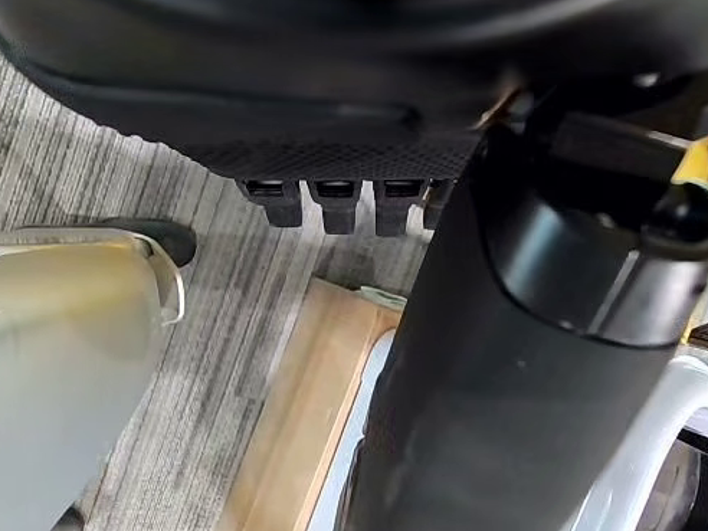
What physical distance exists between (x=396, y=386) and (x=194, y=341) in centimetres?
52.8

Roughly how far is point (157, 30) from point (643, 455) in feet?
1.016

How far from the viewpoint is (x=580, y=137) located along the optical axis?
0.212ft

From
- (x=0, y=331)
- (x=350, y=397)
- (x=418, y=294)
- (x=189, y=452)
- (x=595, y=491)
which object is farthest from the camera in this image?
(x=189, y=452)

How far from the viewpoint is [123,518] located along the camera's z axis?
583 mm

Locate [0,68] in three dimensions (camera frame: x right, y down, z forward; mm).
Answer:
(-362, -202, 458)

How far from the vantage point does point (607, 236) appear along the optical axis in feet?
0.206

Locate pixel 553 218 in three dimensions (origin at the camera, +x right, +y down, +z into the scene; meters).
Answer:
(0.030, -0.007, 0.064)

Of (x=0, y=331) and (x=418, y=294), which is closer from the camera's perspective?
(x=418, y=294)

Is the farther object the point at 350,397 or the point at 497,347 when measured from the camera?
the point at 350,397

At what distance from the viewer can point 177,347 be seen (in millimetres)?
565

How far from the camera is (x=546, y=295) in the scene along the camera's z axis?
69 mm

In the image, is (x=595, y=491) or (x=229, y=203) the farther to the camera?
(x=229, y=203)

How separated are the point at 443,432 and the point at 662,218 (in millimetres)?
56

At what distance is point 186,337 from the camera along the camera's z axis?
0.568m

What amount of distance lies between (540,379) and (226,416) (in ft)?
1.991

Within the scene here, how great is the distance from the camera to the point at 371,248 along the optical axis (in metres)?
0.673

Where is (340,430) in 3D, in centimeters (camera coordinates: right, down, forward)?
(-1.6, 19.7, 52.2)

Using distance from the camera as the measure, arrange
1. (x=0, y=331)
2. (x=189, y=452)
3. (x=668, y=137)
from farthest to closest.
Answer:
(x=189, y=452)
(x=0, y=331)
(x=668, y=137)

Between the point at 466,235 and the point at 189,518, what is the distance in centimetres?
69.8

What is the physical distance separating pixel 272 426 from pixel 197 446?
10.1 centimetres

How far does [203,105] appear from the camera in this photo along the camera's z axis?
2.40 inches

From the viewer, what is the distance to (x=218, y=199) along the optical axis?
555 mm
